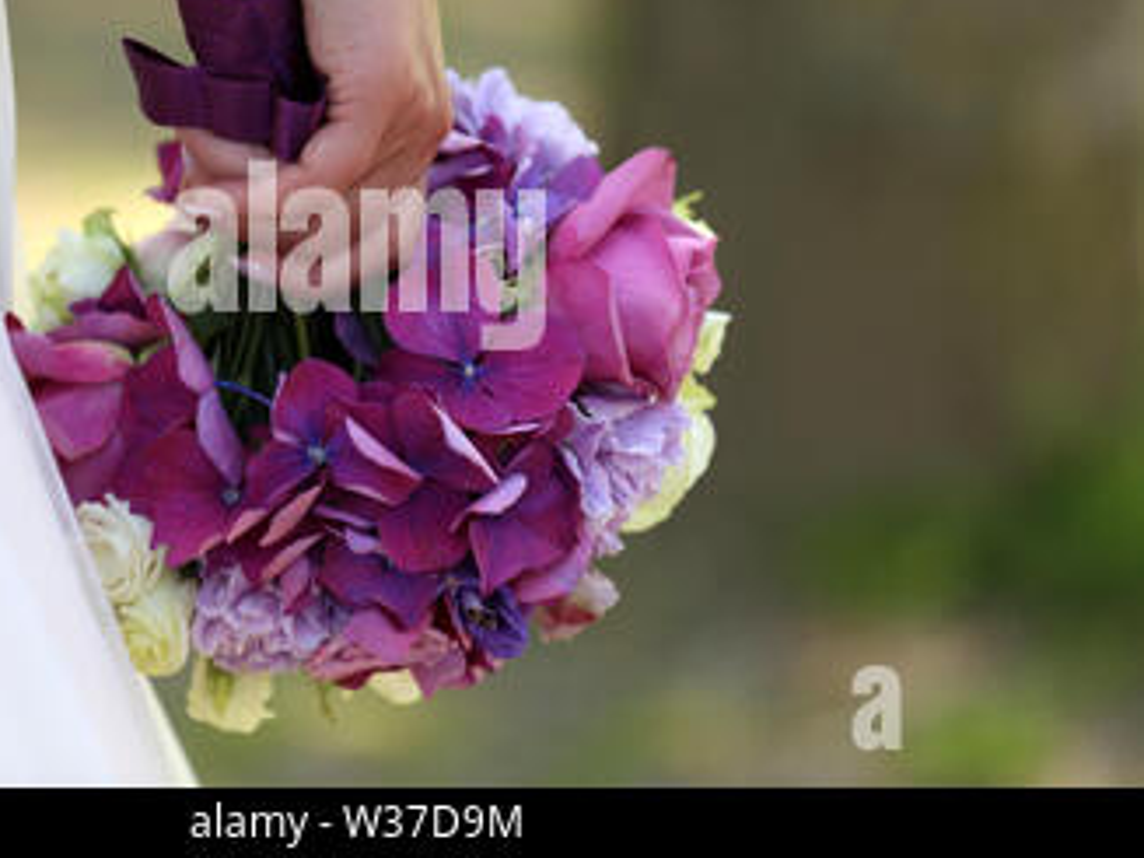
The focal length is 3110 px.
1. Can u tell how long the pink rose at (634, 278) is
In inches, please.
3.0 inches.
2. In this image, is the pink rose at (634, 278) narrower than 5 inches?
Yes.
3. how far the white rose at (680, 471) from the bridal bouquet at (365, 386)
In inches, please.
4.9 inches.
